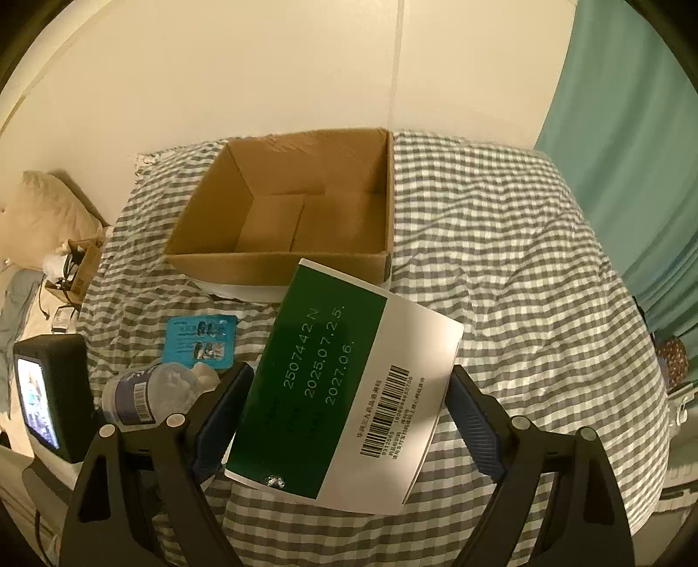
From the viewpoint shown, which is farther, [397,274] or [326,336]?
[397,274]

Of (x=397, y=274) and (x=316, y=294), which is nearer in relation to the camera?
(x=316, y=294)

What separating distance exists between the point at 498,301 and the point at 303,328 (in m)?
0.28

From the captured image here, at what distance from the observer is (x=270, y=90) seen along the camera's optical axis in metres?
0.37

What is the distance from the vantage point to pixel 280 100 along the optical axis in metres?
0.40

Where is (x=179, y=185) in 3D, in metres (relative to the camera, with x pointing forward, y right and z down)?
(0.396, -0.303, -0.182)

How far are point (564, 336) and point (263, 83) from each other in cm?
60.8

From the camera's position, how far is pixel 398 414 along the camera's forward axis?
9.2cm

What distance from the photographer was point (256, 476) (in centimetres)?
7.6

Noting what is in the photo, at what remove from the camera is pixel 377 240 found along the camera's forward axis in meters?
0.33

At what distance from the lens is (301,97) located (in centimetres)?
40.4

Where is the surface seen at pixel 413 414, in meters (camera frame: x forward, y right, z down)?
(0.093, 0.027, 0.050)

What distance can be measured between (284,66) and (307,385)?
1.637 ft

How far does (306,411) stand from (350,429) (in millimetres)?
17

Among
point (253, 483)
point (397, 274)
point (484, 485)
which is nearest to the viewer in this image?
point (253, 483)

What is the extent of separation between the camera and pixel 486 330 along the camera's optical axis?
0.882 ft

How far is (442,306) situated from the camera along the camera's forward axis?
0.28m
